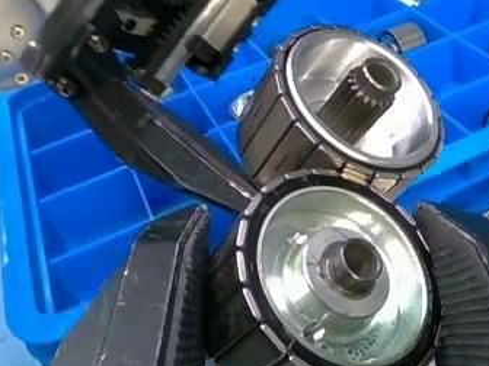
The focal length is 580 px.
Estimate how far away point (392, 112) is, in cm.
11.2
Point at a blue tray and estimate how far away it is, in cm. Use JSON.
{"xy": [74, 206], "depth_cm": 30.5}
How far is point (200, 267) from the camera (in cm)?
8.8
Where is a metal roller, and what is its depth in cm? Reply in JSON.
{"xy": [323, 311], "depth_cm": 8.1}
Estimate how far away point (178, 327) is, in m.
0.067
